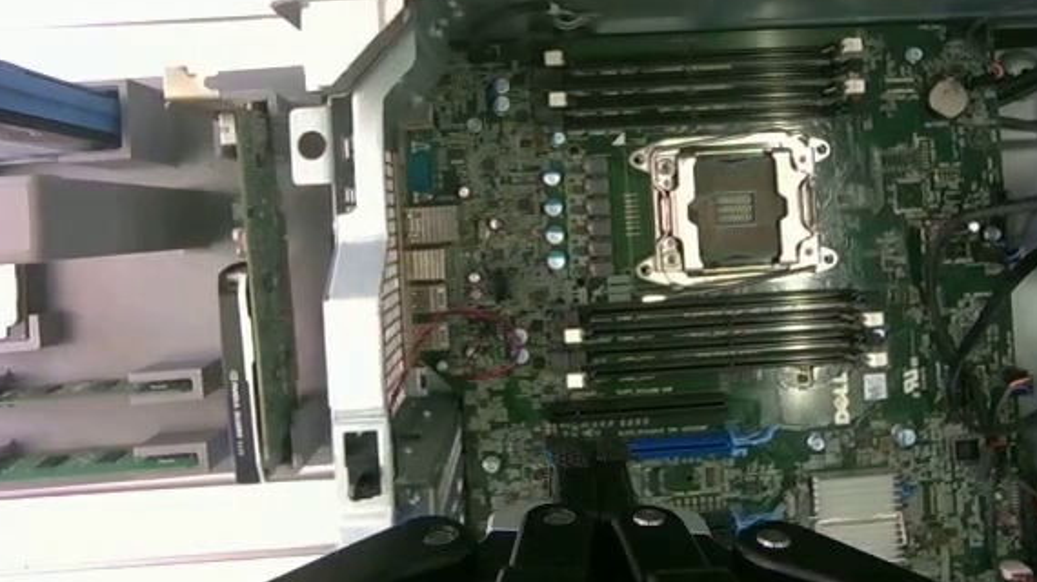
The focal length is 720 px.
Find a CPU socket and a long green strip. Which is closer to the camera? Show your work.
CPU socket: at (728, 208), depth ≈ 36.1 cm
Long green strip: at (261, 266), depth ≈ 30.5 cm
Compare the depths: 30.5 < 36.1
Closer: long green strip
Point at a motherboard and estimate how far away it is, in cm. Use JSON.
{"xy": [519, 228], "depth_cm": 36.1}
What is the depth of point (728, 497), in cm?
36.1
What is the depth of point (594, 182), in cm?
35.9
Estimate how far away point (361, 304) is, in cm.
20.9
